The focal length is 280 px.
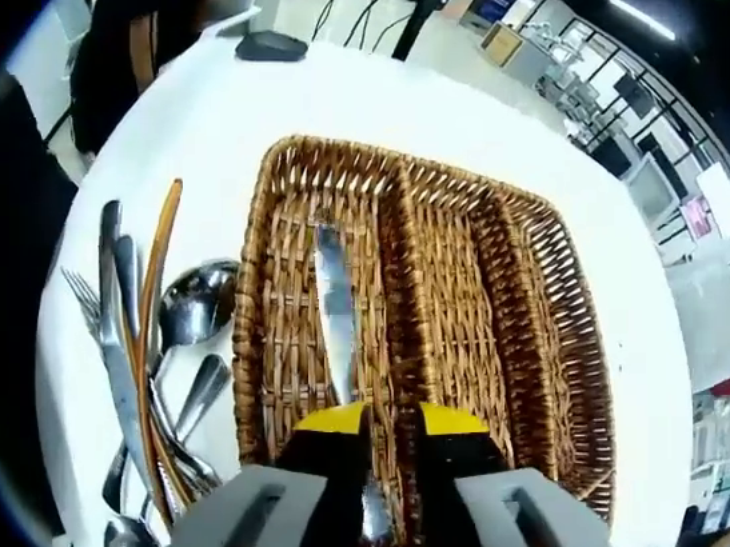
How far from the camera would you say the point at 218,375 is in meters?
0.136

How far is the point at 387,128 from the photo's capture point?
0.890 feet

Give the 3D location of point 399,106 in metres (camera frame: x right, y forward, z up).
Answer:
(0.039, 0.300, 0.206)

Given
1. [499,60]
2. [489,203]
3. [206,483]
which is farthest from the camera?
[499,60]

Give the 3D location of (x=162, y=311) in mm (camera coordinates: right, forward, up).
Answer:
(-124, 138, -22)

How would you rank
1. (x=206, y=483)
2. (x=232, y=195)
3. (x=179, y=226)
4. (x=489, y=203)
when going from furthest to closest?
1. (x=489, y=203)
2. (x=232, y=195)
3. (x=179, y=226)
4. (x=206, y=483)

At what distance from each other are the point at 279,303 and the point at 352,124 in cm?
19.8

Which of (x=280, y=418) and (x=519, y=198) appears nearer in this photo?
(x=280, y=418)

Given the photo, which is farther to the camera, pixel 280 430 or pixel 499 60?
pixel 499 60

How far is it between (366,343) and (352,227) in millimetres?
81

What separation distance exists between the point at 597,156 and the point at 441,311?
458.6 cm

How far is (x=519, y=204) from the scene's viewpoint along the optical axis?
221 millimetres

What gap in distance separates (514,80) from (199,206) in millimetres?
5195

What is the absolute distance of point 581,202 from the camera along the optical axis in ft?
1.204

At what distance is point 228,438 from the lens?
0.411ft

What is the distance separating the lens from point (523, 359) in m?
0.163

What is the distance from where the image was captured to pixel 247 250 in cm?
12.0

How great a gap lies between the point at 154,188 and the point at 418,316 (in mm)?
218

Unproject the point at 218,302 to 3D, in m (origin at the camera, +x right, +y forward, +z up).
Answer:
(-0.087, 0.150, -0.016)

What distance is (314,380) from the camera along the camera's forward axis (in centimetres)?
14.8

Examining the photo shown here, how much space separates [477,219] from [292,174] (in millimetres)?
152

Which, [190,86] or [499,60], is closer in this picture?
[190,86]

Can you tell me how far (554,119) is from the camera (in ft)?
10.439
